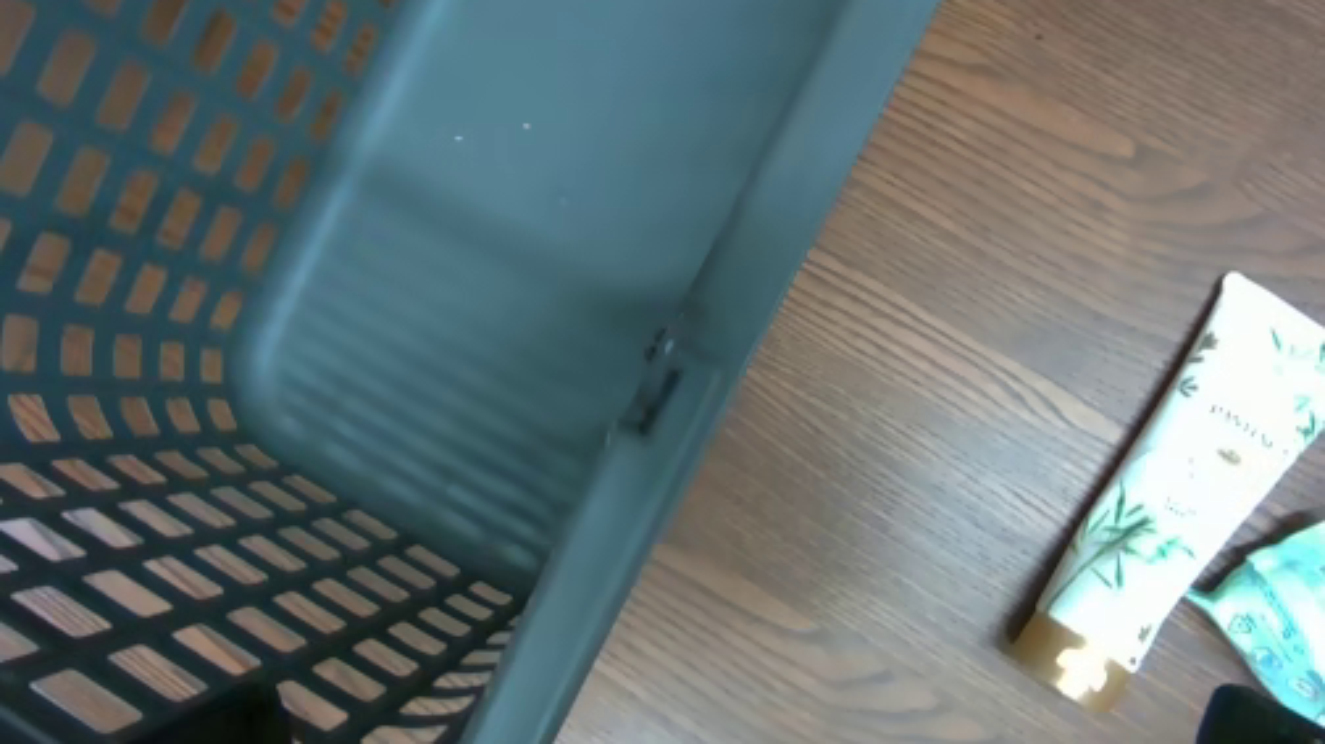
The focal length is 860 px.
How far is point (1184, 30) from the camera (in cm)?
41.8
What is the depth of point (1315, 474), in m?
0.40
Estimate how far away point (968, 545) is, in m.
0.42
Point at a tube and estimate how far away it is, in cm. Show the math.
Location: (1271, 374)
Opposite edges: (1070, 695), (1302, 316)
Size in the image = √((1302 − 1070)² + (695 − 316)²) = 444 px
Physical size ≈ 21.1 cm
Depth = focal length × physical size ÷ size in the image = 860 × 21.1 ÷ 444 = 40.9 cm
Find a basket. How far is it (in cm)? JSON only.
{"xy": [353, 216], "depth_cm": 46.3}
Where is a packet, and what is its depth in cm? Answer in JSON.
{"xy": [1300, 608], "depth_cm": 37.6}
